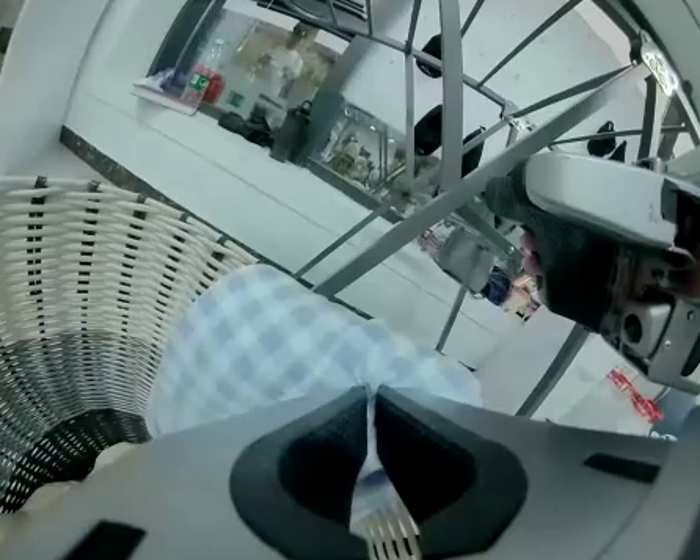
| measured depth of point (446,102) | 181 millimeters |
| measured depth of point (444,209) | 209 millimeters |
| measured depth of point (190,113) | 650 millimeters |
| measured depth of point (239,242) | 775 millimeters |
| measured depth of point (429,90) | 809 millimeters |
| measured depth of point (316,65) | 871 millimeters |
